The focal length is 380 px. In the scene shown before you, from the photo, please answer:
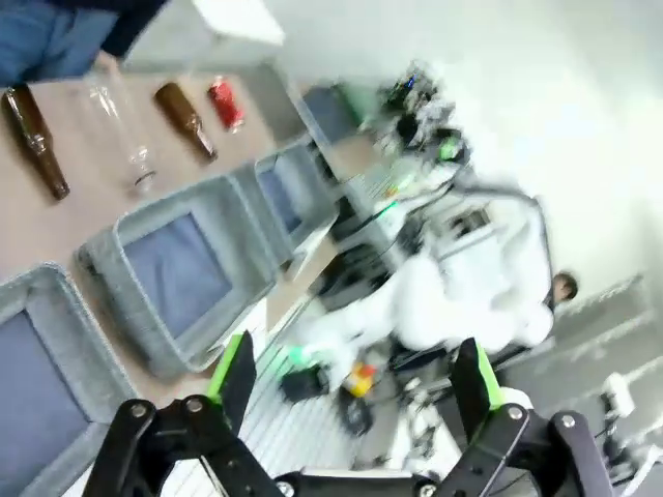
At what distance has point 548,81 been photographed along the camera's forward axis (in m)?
2.559

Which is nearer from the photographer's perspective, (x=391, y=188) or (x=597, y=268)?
(x=391, y=188)

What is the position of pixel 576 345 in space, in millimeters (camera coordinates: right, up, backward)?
(2306, -859, -2942)

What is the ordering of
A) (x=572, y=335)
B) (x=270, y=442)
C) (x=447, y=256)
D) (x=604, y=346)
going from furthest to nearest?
1. (x=572, y=335)
2. (x=604, y=346)
3. (x=447, y=256)
4. (x=270, y=442)

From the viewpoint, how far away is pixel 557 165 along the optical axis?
9.322 feet

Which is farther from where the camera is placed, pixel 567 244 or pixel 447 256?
pixel 567 244

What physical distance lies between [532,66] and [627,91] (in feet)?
2.765

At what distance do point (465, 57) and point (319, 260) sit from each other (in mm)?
2658

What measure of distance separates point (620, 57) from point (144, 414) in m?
3.252

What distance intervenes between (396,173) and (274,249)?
191.9cm

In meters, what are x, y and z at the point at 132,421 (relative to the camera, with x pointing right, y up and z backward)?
(-0.053, -0.045, -0.084)

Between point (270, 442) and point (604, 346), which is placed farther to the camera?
point (604, 346)

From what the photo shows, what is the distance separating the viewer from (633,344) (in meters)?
2.503

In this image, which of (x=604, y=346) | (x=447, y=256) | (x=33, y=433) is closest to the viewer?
(x=33, y=433)

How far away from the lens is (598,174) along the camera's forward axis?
2.712 metres

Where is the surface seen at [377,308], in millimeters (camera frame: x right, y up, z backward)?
(114, -133, -916)

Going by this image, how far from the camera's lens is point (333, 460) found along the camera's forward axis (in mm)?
922

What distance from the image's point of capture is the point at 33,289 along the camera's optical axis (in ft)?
1.091

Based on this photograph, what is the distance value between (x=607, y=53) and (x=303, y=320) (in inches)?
116.69

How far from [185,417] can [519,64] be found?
3391mm

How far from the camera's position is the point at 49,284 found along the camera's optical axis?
33.2cm

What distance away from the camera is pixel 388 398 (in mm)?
1219

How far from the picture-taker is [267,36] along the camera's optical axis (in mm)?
1377
